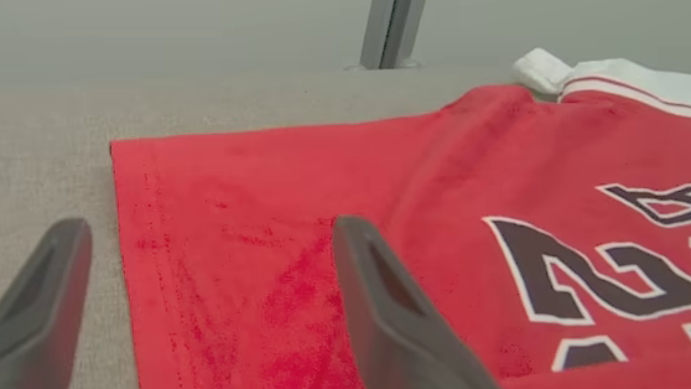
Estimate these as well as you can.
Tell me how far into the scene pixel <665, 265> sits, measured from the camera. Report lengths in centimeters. 25.7 cm
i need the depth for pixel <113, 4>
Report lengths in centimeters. 57.6 cm
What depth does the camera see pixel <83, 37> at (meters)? 0.582 m
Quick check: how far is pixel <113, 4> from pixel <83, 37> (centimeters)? 4.7 cm
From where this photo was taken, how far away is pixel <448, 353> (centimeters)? 7.8 cm
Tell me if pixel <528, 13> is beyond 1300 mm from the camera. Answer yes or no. No
